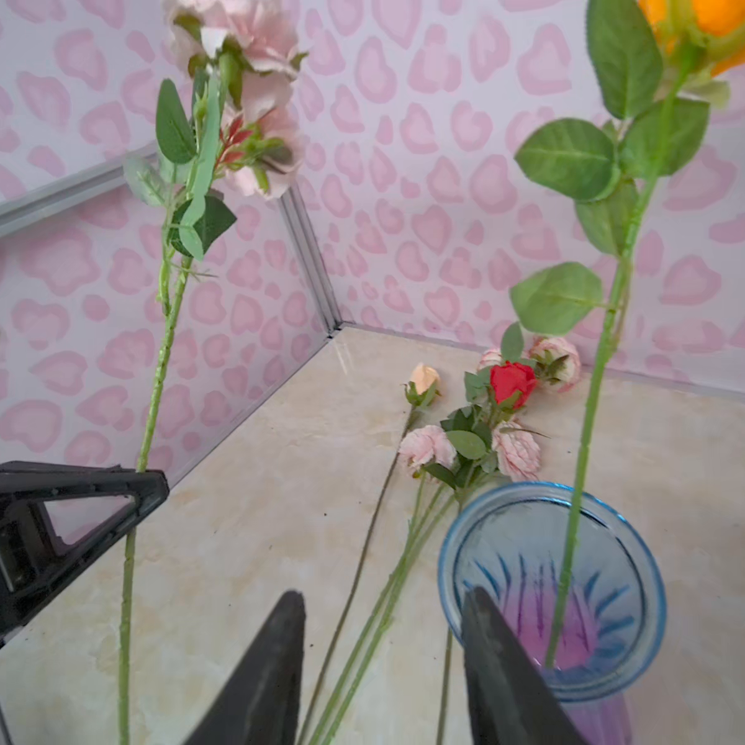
the vase at (505, 539) offset from the gripper tips along pointing direction: 109 mm
the vase at (505, 539) lateral side vs the fingertips: Right
